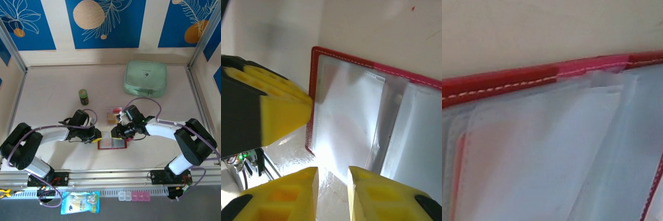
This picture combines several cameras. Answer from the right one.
The estimated depth of the spot at <589, 204> from the camera is 16.5 centimeters.
Between the spot at <454, 139> and the spot at <555, 143>, the greater distance from the camera belongs to the spot at <555, 143>.
The photo places the spot at <594, 28> at a depth of 12.8 centimeters.
Of the spot at <592, 97> and the spot at <520, 26>, nearest the camera position is the spot at <520, 26>.
